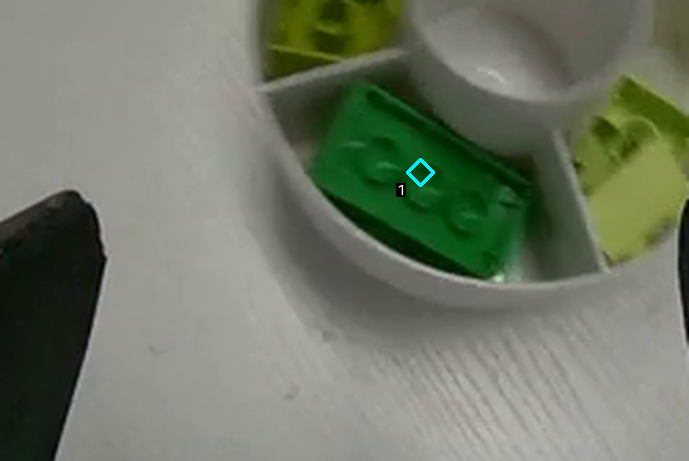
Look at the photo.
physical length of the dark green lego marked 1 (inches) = 3
